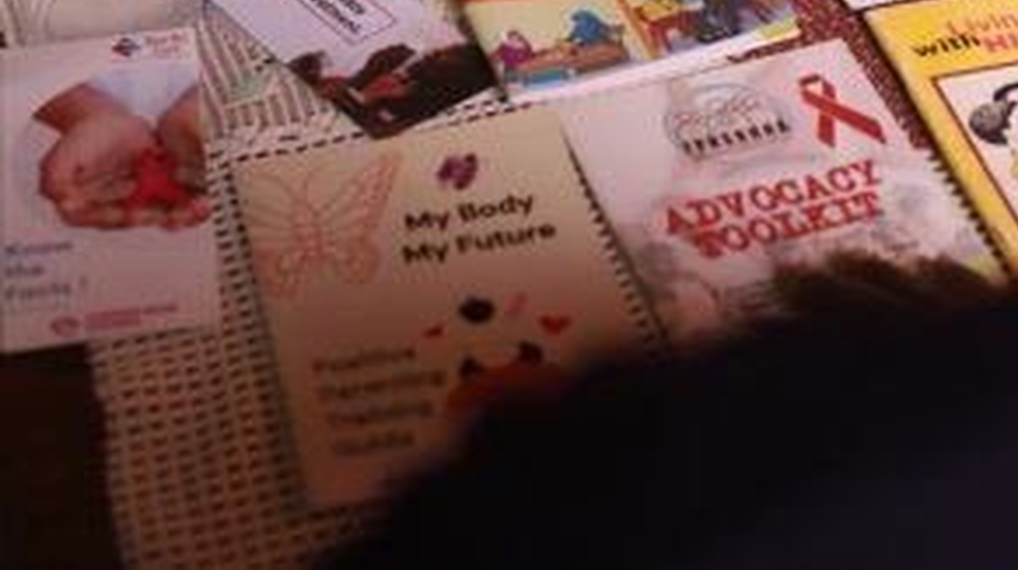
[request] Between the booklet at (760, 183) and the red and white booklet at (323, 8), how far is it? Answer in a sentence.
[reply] The distance is about 0.29 metres.
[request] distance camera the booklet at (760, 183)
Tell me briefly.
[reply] About 1.89 metres.
